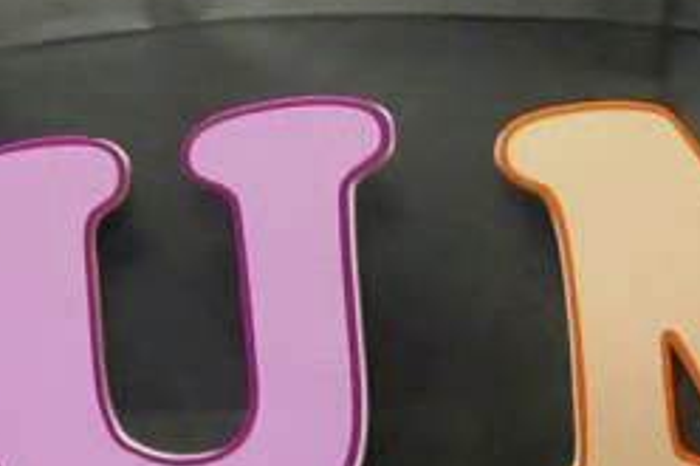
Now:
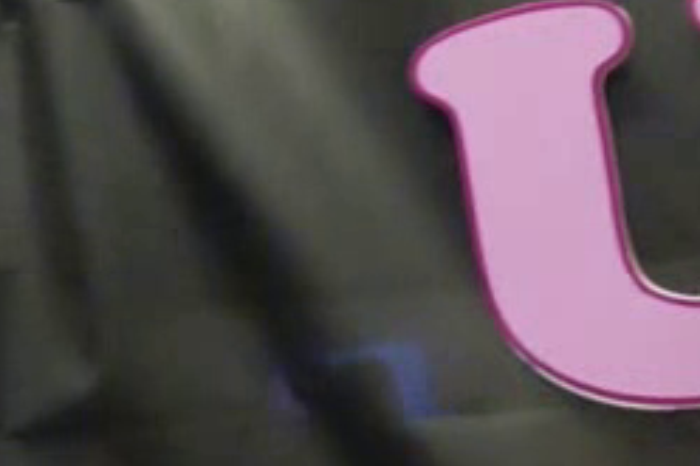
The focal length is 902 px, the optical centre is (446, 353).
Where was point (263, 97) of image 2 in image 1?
out of view
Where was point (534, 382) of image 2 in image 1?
out of view
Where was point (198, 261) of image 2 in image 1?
out of view
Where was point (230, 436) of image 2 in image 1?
out of view
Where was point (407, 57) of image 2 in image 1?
out of view
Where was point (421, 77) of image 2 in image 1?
out of view
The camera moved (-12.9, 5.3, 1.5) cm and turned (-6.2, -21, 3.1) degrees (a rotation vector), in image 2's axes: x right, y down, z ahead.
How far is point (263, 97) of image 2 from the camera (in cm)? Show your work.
Match in image 1: out of view, so can't triangulate
Depth ≈ 65.6 cm
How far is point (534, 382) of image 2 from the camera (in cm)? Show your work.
Match in image 1: out of view, so can't triangulate
Depth ≈ 61.3 cm
